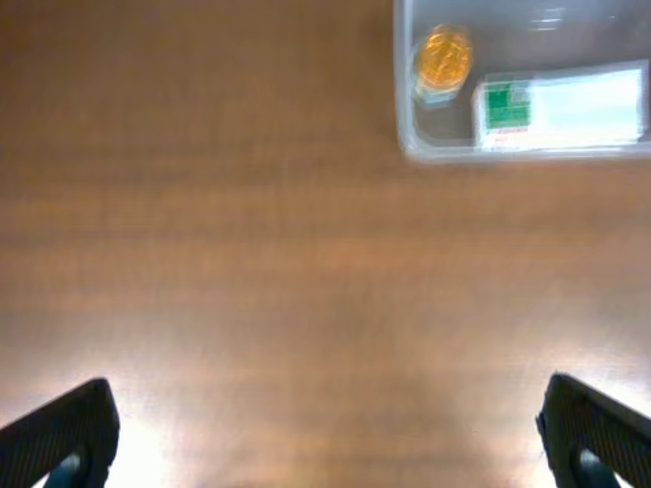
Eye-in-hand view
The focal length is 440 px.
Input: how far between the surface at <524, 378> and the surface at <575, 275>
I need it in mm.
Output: 99 millimeters
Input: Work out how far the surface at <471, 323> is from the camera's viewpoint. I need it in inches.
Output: 14.9 inches
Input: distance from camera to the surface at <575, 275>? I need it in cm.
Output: 36.8 centimeters
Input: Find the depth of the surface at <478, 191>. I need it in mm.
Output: 371 millimeters
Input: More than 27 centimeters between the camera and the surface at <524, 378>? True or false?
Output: True
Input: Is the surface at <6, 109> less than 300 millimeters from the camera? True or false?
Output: False
